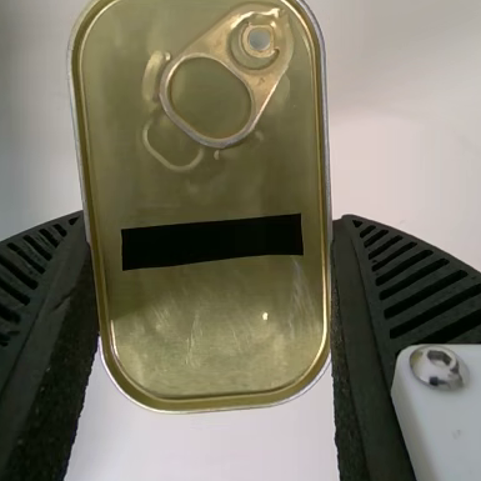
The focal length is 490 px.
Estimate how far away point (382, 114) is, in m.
0.27
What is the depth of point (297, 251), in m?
0.11
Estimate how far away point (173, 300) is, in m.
0.11
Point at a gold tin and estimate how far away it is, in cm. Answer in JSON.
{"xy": [211, 321], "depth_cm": 11.5}
